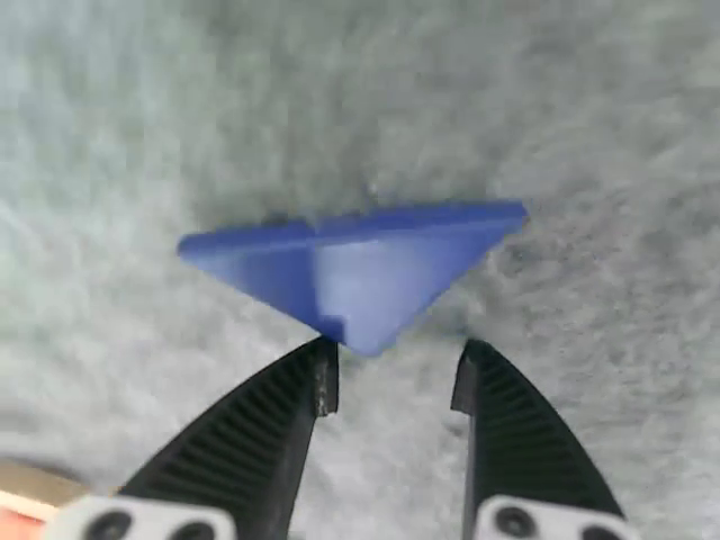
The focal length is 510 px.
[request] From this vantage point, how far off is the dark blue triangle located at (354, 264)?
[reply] Somewhere near 10.7 centimeters.
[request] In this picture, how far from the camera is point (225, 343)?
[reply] 12.9 centimeters.
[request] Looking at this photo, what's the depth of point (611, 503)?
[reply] About 7.8 centimeters.
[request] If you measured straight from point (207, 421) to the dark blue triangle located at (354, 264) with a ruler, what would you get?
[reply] Somewhere around 4.1 centimeters.
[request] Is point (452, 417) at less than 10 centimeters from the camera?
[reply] no
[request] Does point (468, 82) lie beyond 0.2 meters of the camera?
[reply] no
